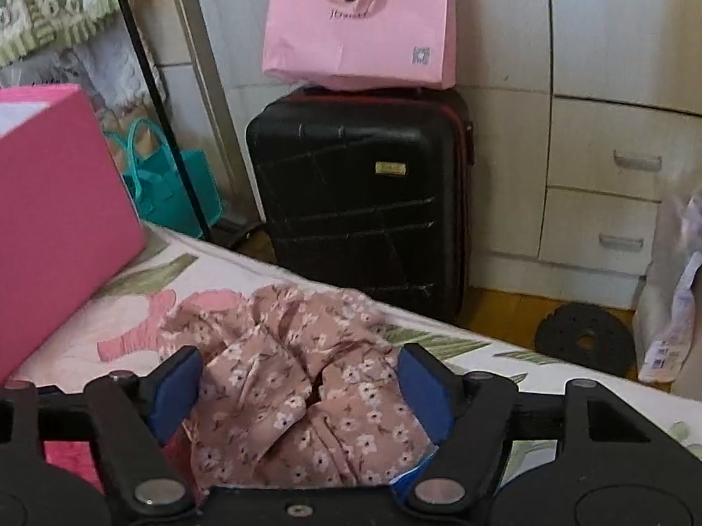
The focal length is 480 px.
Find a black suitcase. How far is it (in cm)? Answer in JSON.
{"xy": [363, 180], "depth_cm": 72.5}
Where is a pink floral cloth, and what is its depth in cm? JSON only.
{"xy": [299, 392], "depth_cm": 14.0}
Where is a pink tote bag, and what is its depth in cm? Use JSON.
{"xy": [363, 11], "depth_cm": 65.2}
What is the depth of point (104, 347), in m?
0.223
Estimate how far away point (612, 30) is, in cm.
57.8
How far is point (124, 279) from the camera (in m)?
0.265
